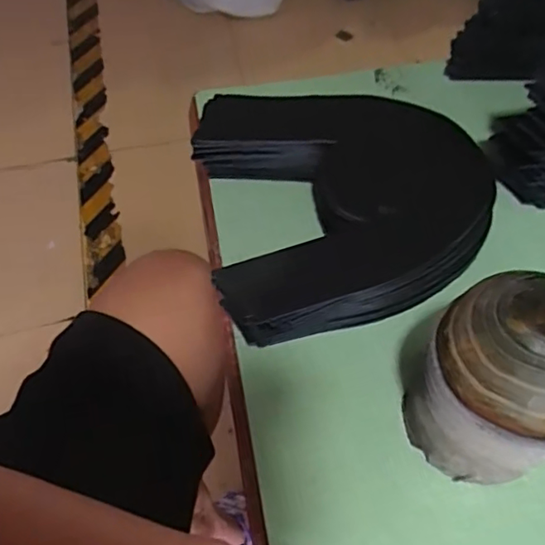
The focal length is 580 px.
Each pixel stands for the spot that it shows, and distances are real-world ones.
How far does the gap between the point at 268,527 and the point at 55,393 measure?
224 mm

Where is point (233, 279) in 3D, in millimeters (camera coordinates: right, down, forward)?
(-30, 5, 442)

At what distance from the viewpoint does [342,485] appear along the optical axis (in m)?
0.42

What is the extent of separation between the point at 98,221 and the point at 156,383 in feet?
3.39

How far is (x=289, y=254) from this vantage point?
1.484 feet

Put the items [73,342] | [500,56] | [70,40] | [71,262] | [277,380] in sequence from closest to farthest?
[277,380]
[73,342]
[500,56]
[71,262]
[70,40]

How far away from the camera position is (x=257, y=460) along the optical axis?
1.412 feet

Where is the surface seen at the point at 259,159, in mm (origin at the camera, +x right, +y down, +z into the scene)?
(-12, -106, 540)

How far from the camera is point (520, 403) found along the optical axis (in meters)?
0.31

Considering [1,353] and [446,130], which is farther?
[1,353]

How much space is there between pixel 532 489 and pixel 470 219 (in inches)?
8.23

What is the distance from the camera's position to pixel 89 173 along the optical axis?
1.52 m

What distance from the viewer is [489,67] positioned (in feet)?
2.02

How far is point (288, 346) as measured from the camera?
0.48 meters

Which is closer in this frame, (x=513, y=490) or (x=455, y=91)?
(x=513, y=490)

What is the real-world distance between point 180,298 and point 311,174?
0.18m

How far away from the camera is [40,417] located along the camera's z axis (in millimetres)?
507

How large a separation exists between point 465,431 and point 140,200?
1.45 meters

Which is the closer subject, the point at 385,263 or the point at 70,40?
the point at 385,263

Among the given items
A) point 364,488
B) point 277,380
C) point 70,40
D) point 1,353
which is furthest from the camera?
point 70,40

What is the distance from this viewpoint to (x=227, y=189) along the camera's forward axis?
0.56m

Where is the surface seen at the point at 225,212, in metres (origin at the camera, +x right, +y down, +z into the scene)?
(-0.045, -0.057, 0.548)

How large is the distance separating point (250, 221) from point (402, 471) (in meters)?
0.26
